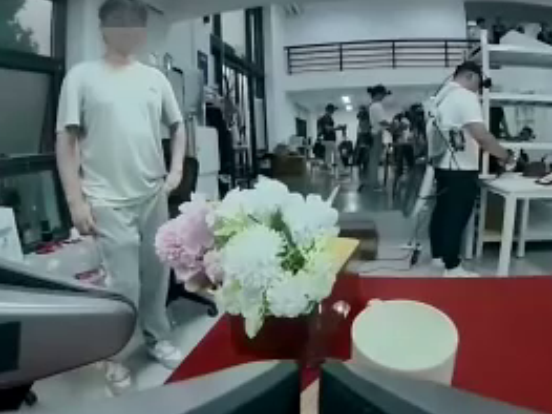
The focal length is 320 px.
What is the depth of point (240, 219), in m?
0.31
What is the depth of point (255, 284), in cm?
29.1
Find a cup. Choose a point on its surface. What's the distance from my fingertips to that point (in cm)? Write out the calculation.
Where the fingertips would meet: pixel (297, 360), depth ≈ 10.7 cm
Cup: pixel (404, 339), depth ≈ 22.5 cm
Ahead = object depth − fingertip depth = 22.5 − 10.7 = 11.8 cm
Right of the fingertips ≈ 7.2 cm
Down from the fingertips ≈ 4.4 cm
Distance = √(ahead² + right² + down²) = √(11.8² + 7.2² + 4.4²) = 14.5 cm
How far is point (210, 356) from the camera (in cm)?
37.9
